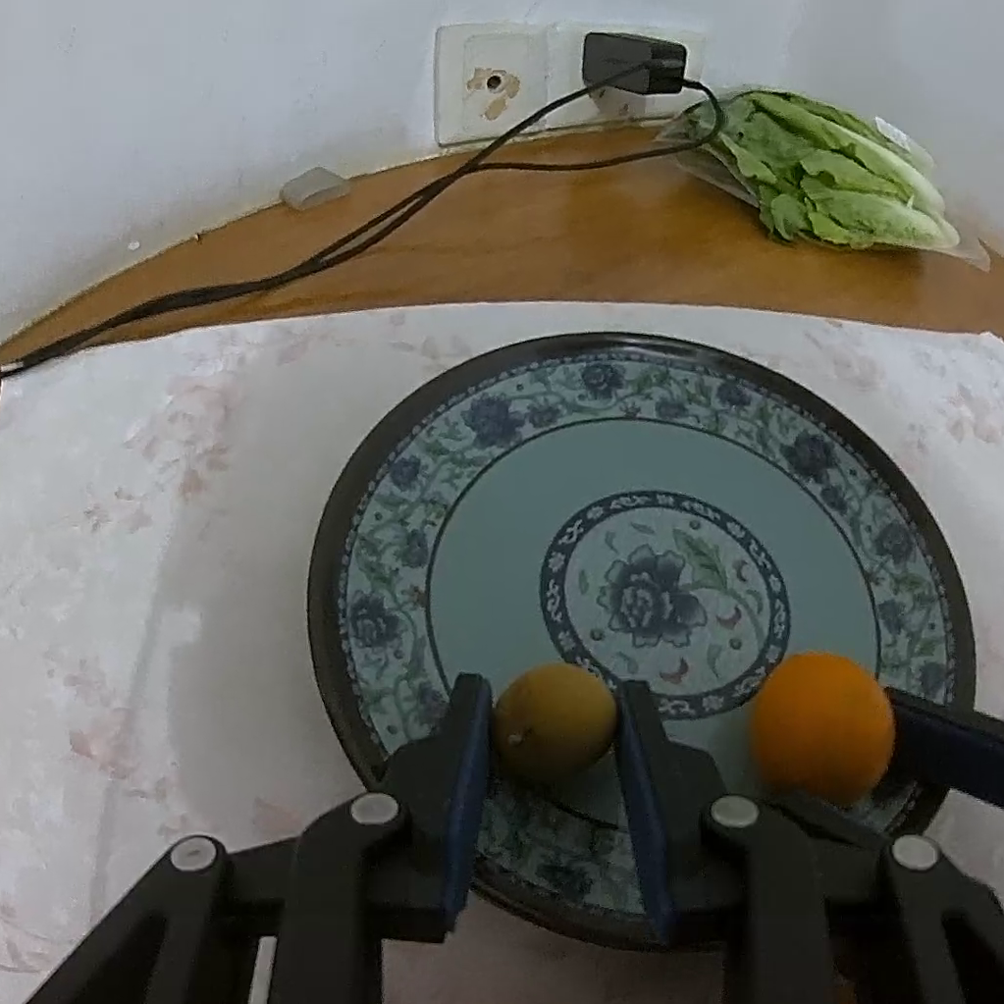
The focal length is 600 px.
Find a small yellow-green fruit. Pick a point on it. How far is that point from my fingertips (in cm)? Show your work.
Where the fingertips would meet: at (547, 698), depth: about 13.1 cm
Small yellow-green fruit: at (553, 723), depth: about 10.9 cm
Ahead = object depth - fingertip depth = 10.9 - 13.1 = -2.2 cm
Right of the fingertips: about 0.1 cm
Down from the fingertips: about -0.1 cm
Distance = sqrt(ahead^2 + right^2 + down^2) = sqrt((-2.2)^2 + 0.1^2 + (-0.1)^2) = 2.2 cm
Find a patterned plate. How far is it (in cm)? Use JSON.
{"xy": [657, 511], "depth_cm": 16.8}
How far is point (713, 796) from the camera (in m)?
0.082
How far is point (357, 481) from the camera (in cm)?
14.7
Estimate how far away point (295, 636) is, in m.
0.140
